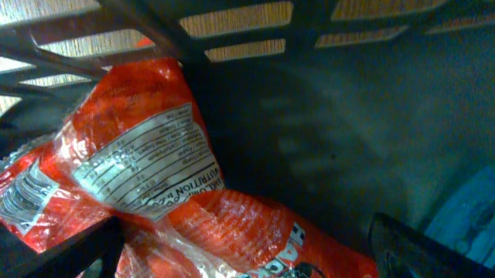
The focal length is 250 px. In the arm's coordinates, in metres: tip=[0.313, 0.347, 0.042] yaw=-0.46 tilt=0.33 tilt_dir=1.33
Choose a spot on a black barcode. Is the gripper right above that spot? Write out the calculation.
Black barcode: at (25, 198)
Where the gripper would land: (245, 228)
Offset right in the picture: about -0.077 m
Offset up in the picture: about 0.013 m
Picture right, in the arm's axes = (cos(yaw), sin(yaw)) = (cos(-0.46), sin(-0.46)) = (0.896, -0.444)
Picture up, in the arm's axes = (-sin(yaw), cos(yaw)) = (0.444, 0.896)
Move = offset right * picture right + offset up * picture up = -0.077 * (0.896, -0.444) + 0.013 * (0.444, 0.896) = (-0.063, 0.046) m
Goal = tip + move = (0.313, 0.347) + (-0.063, 0.046) = (0.250, 0.393) m
Distance to move = sqrt((-0.063)^2 + 0.046^2) = 0.078 m
Lined up (within 0.02 m)? 0.078 >= 0.02, so no
